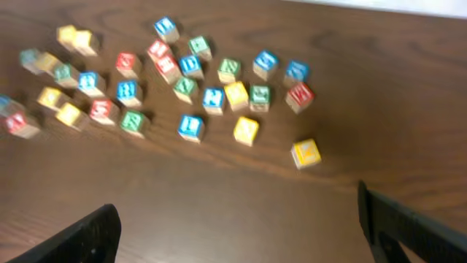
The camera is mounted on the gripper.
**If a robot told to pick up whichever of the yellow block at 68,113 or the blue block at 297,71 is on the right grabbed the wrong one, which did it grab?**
the yellow block

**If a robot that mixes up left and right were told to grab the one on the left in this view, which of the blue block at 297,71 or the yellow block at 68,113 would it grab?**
the blue block

